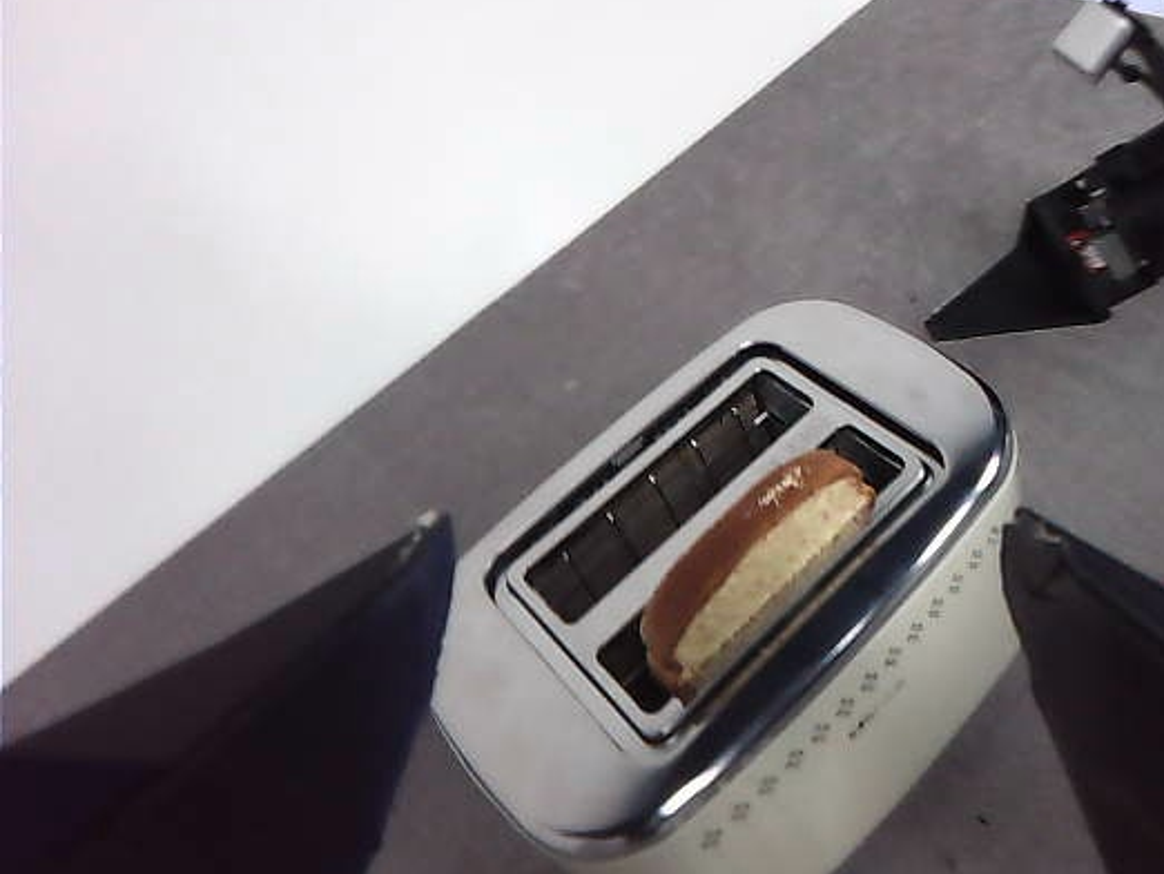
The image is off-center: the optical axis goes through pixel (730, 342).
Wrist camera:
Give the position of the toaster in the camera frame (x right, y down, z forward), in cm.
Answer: (1.3, 15.5, 36.5)
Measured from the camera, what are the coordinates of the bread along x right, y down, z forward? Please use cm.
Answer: (1.6, 7.0, 35.8)
